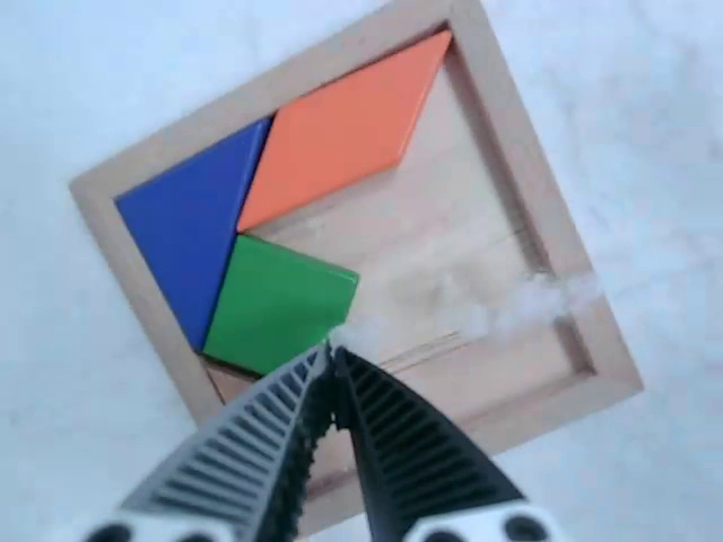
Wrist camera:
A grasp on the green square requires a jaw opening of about 0.03 meters.
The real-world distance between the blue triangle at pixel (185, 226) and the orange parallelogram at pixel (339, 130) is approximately 0.05 meters.
